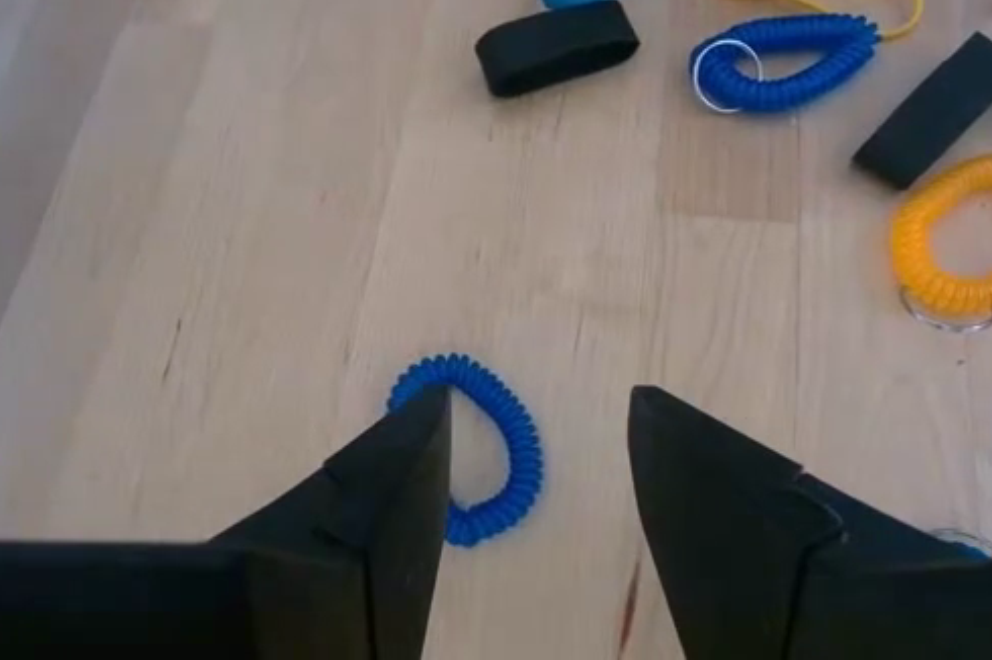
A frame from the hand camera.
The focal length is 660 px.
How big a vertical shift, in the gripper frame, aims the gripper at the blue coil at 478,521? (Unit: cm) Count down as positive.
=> +7.0
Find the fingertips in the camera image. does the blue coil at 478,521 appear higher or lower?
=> lower
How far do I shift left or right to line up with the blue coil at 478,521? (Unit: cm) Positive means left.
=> +1.0
